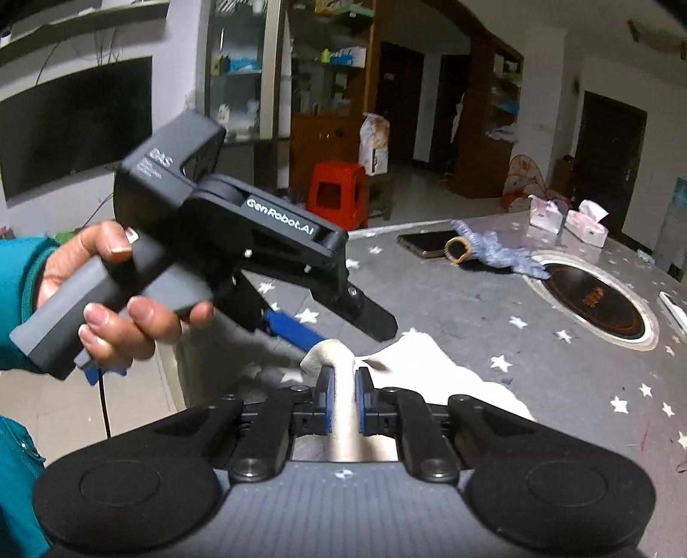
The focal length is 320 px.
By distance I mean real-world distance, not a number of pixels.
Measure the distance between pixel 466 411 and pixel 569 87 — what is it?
4891 mm

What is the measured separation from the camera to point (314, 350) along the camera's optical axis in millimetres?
166

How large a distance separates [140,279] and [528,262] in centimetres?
54.6

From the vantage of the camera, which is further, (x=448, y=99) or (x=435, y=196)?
(x=448, y=99)

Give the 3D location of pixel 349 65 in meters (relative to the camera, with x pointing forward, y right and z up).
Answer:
(1.967, 0.046, 1.760)

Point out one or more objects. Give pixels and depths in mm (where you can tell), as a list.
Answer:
- cream garment (439,370)
- teal sleeve (17,274)
- round black inset cooktop (594,300): 420 mm
- blue knit glove (498,252): 485 mm
- grey star-printed tablecloth (472,300): 378 mm
- dark phone (427,242): 502 mm

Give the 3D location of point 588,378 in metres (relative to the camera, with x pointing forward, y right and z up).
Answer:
(0.265, 0.270, -0.090)

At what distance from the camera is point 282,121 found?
1.74 meters

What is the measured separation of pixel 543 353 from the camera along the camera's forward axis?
0.980 ft

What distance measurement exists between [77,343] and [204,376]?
13.6 cm

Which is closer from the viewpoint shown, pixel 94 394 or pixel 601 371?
pixel 601 371

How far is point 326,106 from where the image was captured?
2123mm

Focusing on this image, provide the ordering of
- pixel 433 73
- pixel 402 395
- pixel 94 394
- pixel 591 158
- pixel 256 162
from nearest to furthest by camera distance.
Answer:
1. pixel 402 395
2. pixel 94 394
3. pixel 256 162
4. pixel 591 158
5. pixel 433 73

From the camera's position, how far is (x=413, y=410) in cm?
8.1

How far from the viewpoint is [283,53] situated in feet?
4.77

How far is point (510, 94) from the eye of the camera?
306.0cm

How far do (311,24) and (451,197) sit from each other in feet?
8.08

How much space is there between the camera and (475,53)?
2.72 meters
